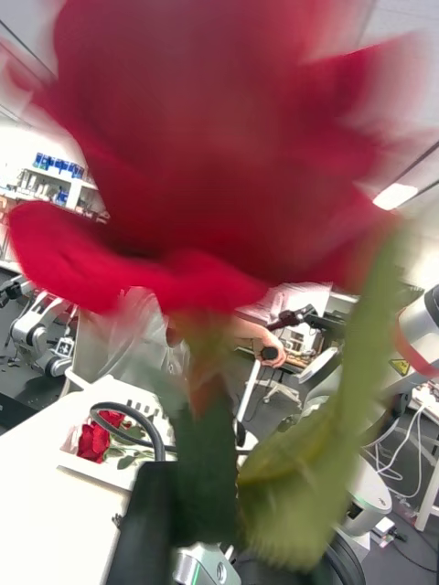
Can you tell me whether point <18, 325> or point <24, 521> is closer to the camera? Answer in a sentence. Point <24, 521> is in front.
Can you tell me whether point <39, 487> or point <31, 151> is closer to the camera? Answer in a sentence. Point <39, 487> is in front.
Can you tell me whether point <274, 384> or point <397, 484> is closer to the camera? Answer in a sentence. Point <397, 484> is in front.
Q: distance between point <73, 479> and point <24, 521>? Answer in a sentence. The distance is about 0.13 m.
depth of point <73, 479>
Tell me briefly. Roughly 0.69 m.
If you measured straight from point <31, 151> to point <18, 325> with a ruler, what would you get? Tell me briefly. approx 5.26 m
How far does point <397, 484> sit from point <39, 487>? Tell me briefly. About 3.07 m, straight-line.
